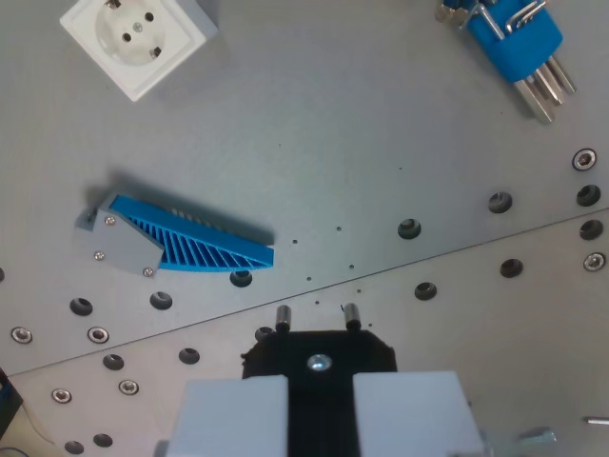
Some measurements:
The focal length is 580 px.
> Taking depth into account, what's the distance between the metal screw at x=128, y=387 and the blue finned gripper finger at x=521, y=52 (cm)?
about 41.5 cm
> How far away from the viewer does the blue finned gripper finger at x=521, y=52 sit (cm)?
about 37.1 cm
